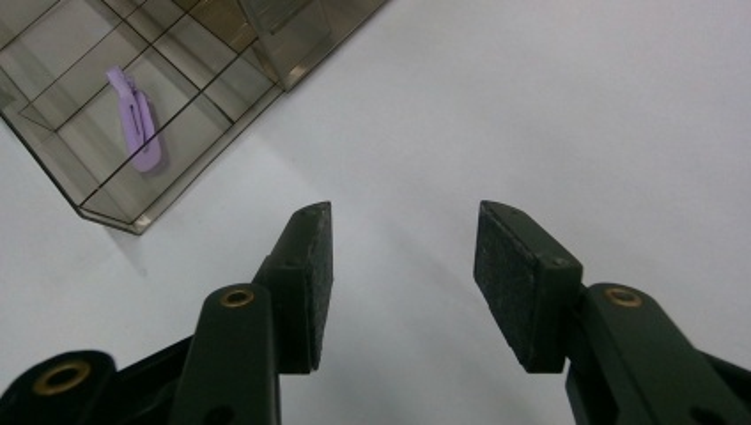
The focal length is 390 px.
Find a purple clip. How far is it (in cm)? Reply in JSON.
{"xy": [137, 119], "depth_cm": 18.1}
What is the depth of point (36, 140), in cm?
18.1
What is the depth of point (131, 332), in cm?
15.5
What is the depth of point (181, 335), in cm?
15.3
